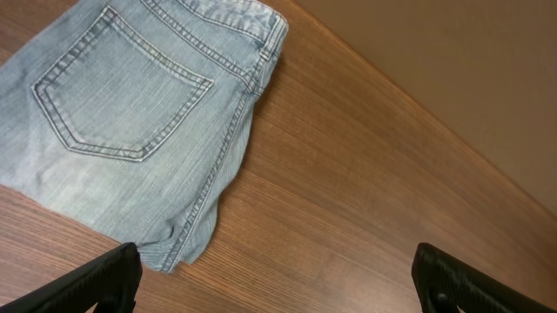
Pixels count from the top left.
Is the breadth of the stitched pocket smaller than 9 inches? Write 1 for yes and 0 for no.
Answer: 1
